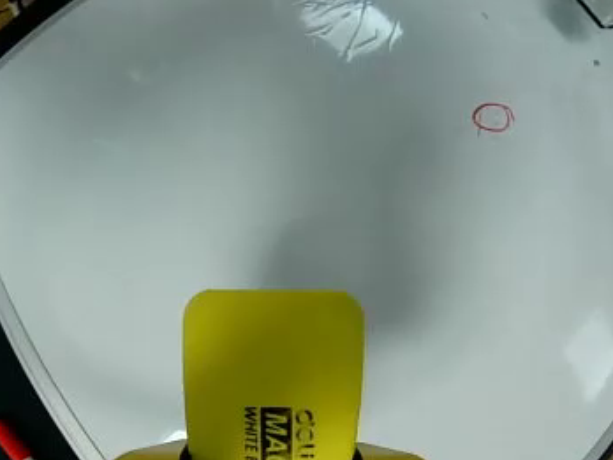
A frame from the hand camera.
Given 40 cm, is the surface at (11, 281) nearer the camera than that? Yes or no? Yes.
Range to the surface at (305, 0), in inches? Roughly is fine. Approx. 10 in.
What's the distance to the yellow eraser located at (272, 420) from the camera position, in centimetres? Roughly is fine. Approx. 8 cm.
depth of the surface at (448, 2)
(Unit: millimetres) Approx. 264 mm.
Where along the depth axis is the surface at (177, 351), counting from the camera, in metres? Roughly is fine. Approx. 0.19 m.
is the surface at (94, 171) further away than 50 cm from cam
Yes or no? No.
